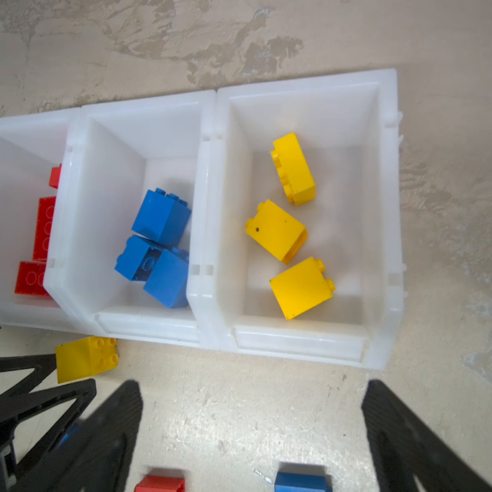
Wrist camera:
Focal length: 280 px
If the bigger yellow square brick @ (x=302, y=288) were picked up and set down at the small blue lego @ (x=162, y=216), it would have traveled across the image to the left.
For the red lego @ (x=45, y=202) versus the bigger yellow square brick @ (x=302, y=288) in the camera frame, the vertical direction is up.
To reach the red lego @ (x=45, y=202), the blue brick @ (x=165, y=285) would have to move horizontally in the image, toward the left.
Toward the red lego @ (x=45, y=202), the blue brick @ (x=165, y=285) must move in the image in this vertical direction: up.
